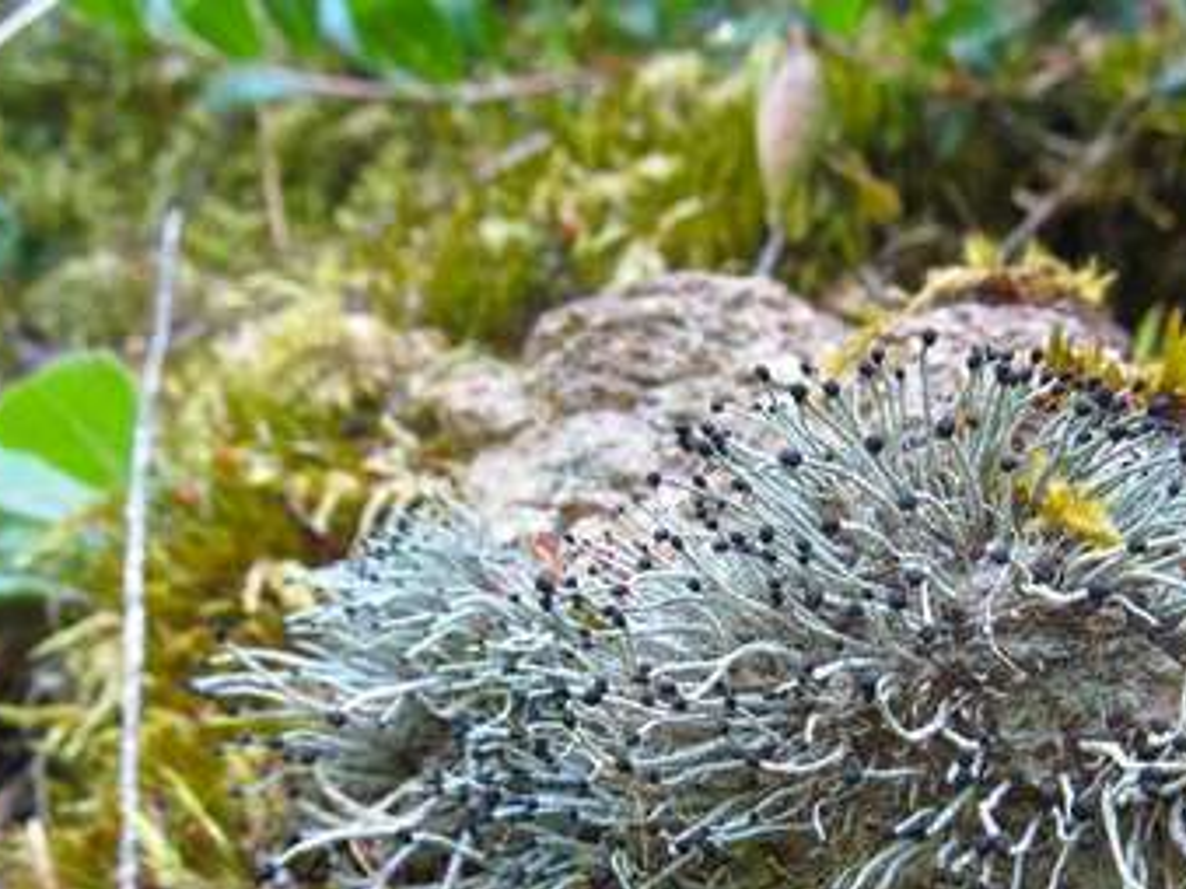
Any idea how far the dry stick seen at (x=1072, y=180) is from the green leaf seen at (x=71, y=418)? I need it in mm. Tell me briefly. Answer: ~85mm
Estimate the distance that separates the lichen clump seen at (x=904, y=757) and the thin twig seen at (x=435, y=89). I need it in mm. Tell me briefly. Answer: Roughly 105mm in a straight line.
Give me the depth of the thin twig seen at (x=435, y=89). I need it in mm. Tell me briefly. Answer: About 223mm from the camera.
how far between the surface at (x=746, y=628) and the rock seen at (x=736, y=327)
I need it in mm. Answer in a sentence. Answer: That's roughly 37mm.
